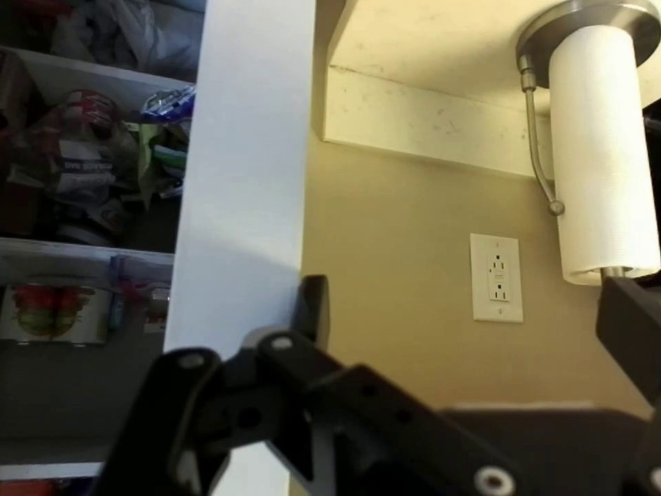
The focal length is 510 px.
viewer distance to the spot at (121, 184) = 1.125 m
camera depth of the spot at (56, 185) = 1.112 m
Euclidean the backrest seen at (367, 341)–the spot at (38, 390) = Not visible
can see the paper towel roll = Yep
